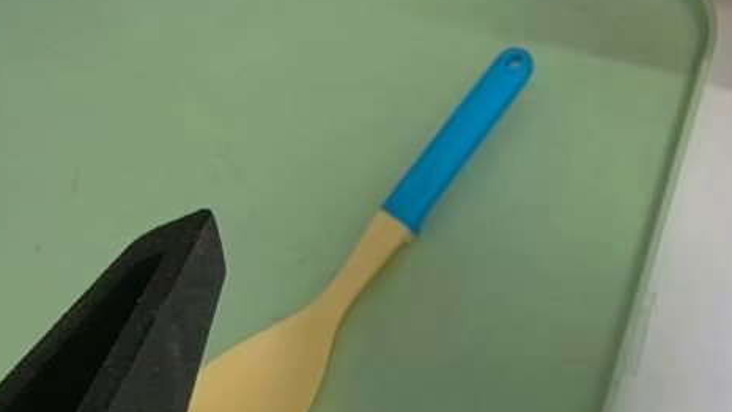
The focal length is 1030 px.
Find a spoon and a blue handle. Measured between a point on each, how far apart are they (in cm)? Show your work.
Spoon: pixel (263, 379), depth ≈ 34.9 cm
Blue handle: pixel (501, 80), depth ≈ 36.5 cm
Difference in the image plane ≈ 13.3 cm
Depth difference = 36.5 − 34.9 = 1.6 cm
Straight-line distance = √(difference in the image plane² + depth difference²) = √(13.3² + 1.6²) = 13.4 cm
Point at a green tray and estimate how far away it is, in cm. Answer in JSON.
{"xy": [178, 38], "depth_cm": 41.0}
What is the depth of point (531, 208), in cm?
36.8
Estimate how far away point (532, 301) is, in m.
0.356
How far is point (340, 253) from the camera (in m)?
0.369
